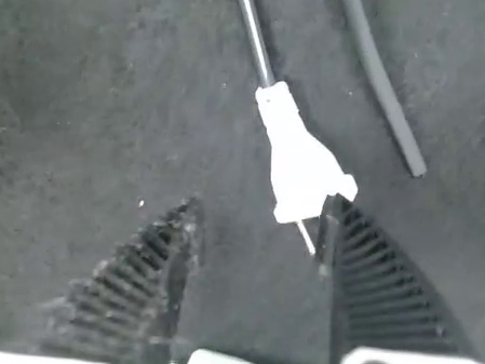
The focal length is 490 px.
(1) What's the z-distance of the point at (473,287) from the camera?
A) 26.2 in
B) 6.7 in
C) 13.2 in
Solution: B)
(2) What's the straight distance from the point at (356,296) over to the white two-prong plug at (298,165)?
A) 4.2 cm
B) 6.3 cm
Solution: B)
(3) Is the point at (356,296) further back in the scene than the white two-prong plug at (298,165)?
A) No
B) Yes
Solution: A)
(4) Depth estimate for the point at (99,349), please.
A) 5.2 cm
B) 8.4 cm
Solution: B)
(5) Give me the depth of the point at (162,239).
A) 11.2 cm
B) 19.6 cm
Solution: A)
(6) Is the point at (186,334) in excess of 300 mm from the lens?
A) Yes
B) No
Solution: B)
